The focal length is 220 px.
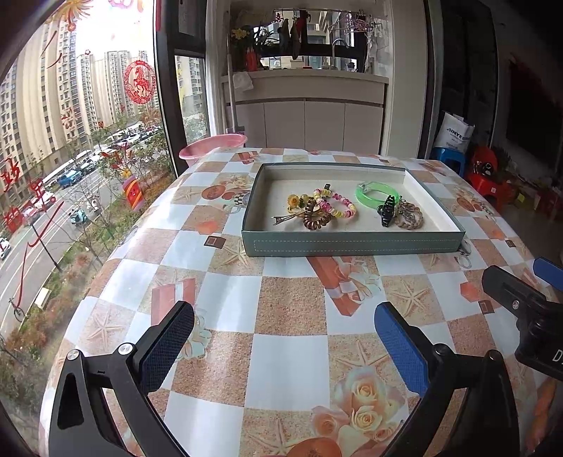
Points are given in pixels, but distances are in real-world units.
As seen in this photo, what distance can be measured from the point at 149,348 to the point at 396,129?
5.386ft

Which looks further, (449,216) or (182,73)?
(182,73)

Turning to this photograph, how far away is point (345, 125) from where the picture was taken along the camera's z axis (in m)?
1.372

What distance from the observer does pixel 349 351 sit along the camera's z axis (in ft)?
0.517

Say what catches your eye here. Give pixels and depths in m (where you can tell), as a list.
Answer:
- braided brown bracelet [410, 216]
- pink basin [210, 145]
- brown spiral tie [316, 219]
- metal hair clip [287, 218]: 0.294 m
- green bangle [376, 192]
- shallow grey-green tray [352, 243]: 0.229 m

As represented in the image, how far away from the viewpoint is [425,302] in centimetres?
18.6

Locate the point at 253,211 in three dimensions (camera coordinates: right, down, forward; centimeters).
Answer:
(-4.0, -3.9, 28.8)

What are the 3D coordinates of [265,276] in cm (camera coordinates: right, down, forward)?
(-2.0, 3.7, 22.6)

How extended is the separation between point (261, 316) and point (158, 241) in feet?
0.586

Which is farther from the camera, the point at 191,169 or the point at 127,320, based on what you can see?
the point at 191,169

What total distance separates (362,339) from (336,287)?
61 mm

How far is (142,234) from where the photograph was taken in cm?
26.7

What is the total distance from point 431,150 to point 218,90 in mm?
1665

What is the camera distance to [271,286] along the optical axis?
0.705 feet

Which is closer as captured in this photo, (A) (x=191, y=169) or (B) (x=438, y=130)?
(A) (x=191, y=169)

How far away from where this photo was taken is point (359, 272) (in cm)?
22.4

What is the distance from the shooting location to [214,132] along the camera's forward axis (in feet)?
4.715

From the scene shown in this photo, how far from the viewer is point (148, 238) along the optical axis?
0.859 ft
